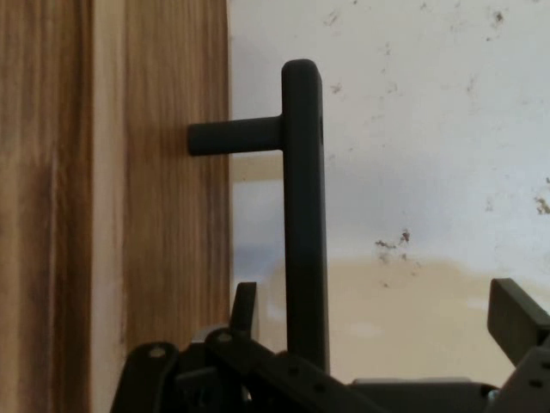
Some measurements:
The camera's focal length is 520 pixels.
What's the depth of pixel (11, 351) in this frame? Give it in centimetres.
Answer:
15.1 cm
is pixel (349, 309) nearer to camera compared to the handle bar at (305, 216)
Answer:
no
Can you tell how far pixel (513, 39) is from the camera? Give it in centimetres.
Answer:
25.3 cm
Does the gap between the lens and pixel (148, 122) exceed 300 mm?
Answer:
no
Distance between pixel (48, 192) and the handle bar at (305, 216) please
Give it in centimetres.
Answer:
9.0 cm
